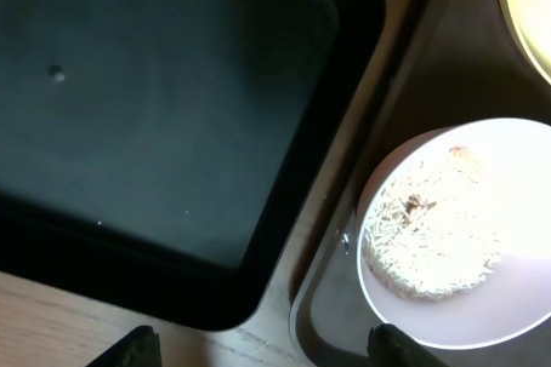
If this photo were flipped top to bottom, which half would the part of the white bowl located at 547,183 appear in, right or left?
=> Right.
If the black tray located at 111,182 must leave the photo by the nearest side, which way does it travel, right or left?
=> Left.
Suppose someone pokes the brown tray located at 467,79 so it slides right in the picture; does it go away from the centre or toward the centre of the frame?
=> Away from the centre.
